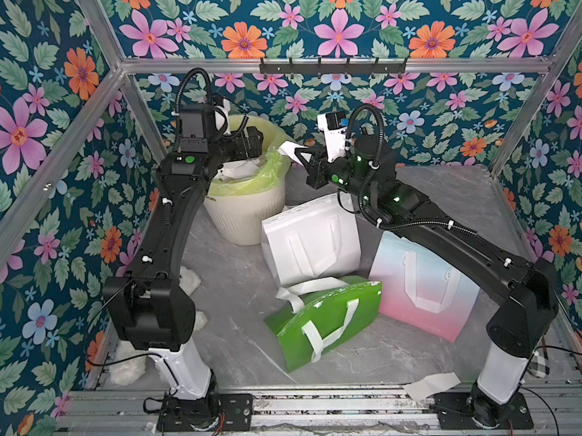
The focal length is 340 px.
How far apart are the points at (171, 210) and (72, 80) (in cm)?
53.3
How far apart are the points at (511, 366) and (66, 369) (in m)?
0.920
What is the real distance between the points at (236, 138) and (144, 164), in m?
0.575
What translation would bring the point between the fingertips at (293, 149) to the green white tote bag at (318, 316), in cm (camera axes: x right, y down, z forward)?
5.2, 33.9, -3.9
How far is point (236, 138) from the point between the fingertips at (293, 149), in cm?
12.4
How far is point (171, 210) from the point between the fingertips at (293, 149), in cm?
29.1
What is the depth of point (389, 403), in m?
0.765
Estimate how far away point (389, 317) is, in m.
0.846
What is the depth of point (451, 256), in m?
0.520
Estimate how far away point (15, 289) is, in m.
0.659
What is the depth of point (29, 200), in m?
0.646
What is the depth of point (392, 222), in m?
0.576
